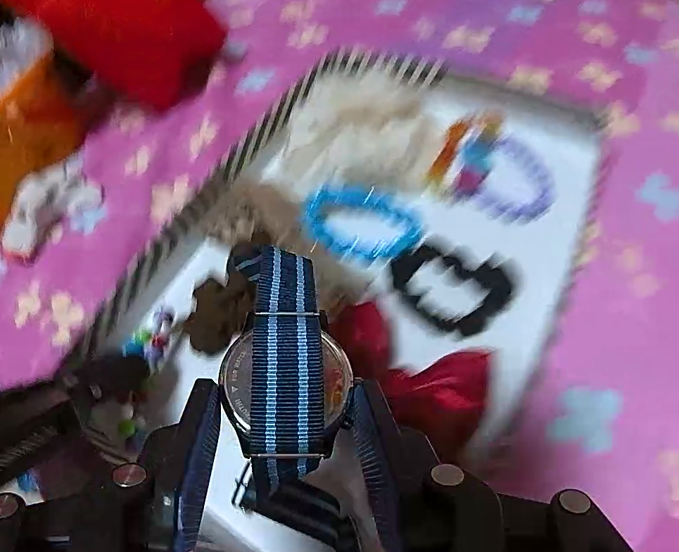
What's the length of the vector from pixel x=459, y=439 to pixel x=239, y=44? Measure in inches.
18.5 in.

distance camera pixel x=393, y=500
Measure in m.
0.074 m.

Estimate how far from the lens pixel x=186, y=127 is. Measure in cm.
37.1 cm.

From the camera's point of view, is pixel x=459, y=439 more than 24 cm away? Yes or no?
No.

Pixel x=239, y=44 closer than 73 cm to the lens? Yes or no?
Yes.

